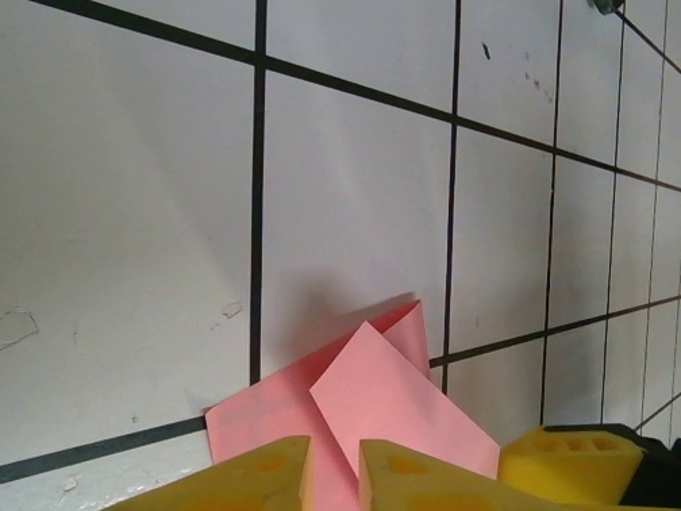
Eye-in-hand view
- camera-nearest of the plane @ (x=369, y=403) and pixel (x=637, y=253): the plane @ (x=369, y=403)
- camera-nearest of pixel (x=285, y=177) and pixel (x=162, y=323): pixel (x=162, y=323)
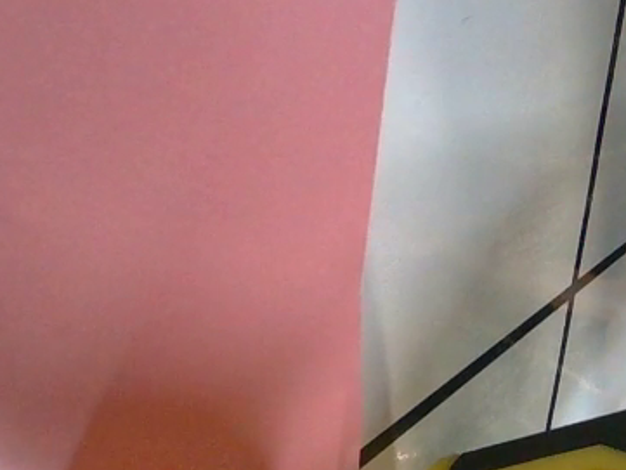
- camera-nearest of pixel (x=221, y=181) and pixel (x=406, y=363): pixel (x=221, y=181)
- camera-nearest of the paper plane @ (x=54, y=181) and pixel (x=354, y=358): the paper plane @ (x=54, y=181)
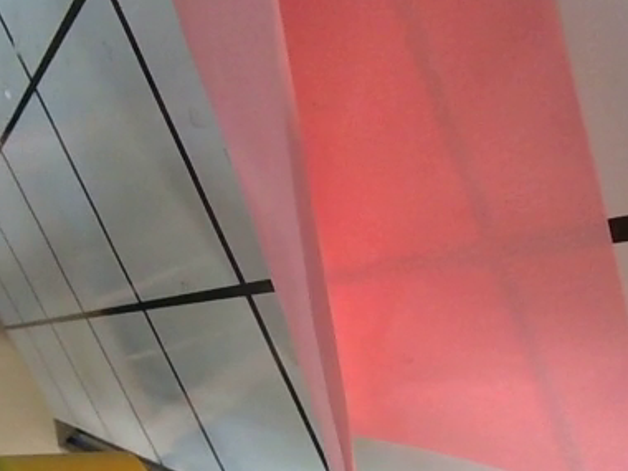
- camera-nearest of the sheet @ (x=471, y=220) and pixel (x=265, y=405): the sheet @ (x=471, y=220)
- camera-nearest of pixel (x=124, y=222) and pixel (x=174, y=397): pixel (x=124, y=222)
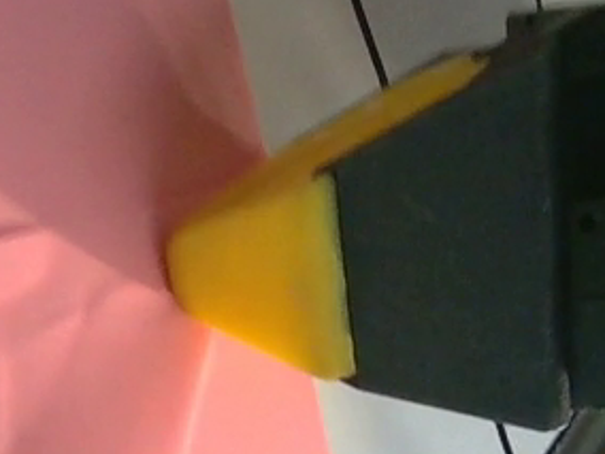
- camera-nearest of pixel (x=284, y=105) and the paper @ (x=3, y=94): the paper @ (x=3, y=94)
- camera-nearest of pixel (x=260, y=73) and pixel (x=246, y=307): pixel (x=246, y=307)
